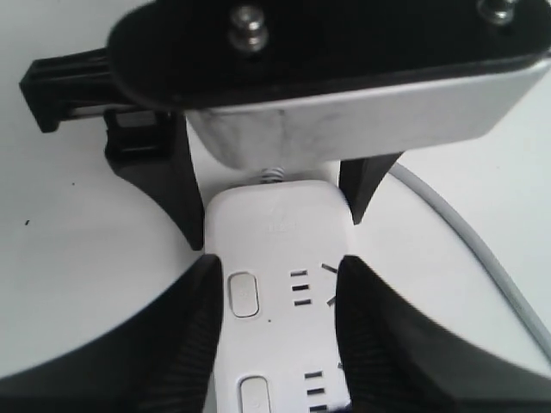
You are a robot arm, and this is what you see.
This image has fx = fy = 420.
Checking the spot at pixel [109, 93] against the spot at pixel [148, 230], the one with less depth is the spot at pixel [109, 93].
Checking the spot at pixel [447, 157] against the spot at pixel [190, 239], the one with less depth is the spot at pixel [190, 239].
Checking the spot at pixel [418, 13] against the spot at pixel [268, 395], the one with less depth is the spot at pixel [418, 13].
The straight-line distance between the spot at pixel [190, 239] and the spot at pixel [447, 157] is 5.9 inches.
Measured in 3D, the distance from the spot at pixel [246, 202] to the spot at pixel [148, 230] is 2.3 inches.
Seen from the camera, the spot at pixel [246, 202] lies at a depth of 7.8 inches.
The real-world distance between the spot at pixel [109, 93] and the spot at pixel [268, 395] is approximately 5.2 inches.
